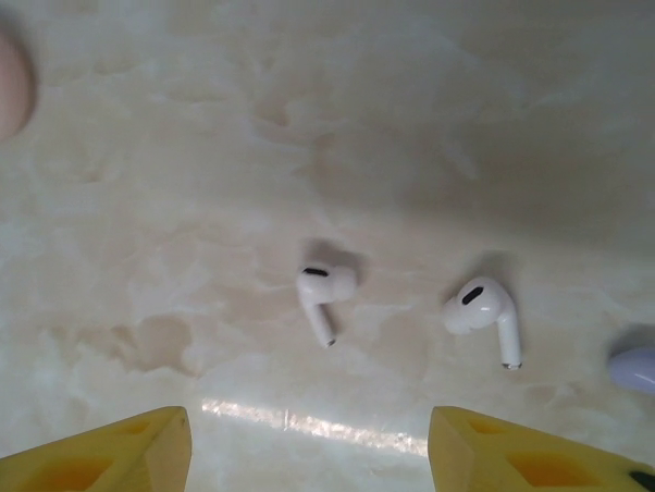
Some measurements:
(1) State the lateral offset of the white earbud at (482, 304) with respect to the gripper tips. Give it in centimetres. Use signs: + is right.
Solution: 5.5
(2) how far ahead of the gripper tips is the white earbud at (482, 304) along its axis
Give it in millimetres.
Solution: 47
